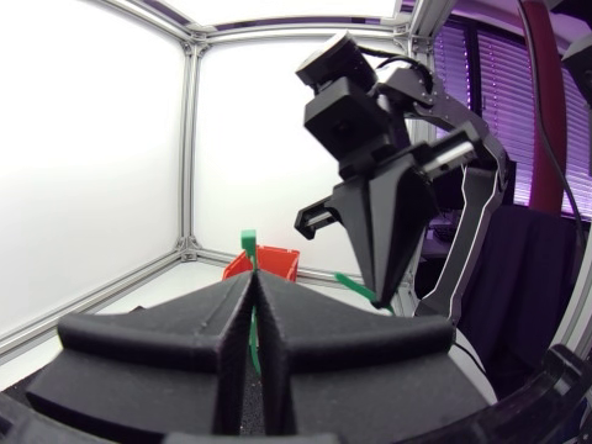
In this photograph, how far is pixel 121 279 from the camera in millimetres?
638

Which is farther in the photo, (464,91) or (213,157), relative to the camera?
(464,91)

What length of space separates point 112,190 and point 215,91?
46.8 cm

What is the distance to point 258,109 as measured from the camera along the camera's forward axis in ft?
2.660

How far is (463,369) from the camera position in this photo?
45.7 cm

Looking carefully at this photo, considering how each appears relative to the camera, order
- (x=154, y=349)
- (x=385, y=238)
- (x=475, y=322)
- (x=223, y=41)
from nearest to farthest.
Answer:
(x=154, y=349) < (x=385, y=238) < (x=223, y=41) < (x=475, y=322)

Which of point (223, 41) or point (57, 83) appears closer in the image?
point (57, 83)

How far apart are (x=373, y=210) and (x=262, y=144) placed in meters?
0.724

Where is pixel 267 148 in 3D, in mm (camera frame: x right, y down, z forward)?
(-86, -225, 834)

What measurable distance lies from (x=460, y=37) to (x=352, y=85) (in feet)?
9.558

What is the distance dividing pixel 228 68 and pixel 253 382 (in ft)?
2.883

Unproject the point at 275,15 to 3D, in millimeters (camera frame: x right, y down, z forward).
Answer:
(-36, -590, 643)

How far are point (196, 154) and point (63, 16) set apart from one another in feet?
2.056

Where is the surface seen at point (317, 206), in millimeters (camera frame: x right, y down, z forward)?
(18, -13, 235)

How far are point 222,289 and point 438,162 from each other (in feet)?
0.512

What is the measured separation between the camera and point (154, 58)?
0.636 metres

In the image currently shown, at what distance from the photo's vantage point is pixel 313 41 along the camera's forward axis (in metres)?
0.732

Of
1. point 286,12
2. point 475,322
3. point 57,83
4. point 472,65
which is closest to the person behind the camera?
point 57,83

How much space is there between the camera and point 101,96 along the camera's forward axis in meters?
0.492

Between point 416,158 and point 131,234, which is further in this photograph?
point 131,234

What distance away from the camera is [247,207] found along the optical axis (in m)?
0.887

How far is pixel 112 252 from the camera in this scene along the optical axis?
62.2 centimetres

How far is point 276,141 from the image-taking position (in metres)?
0.824
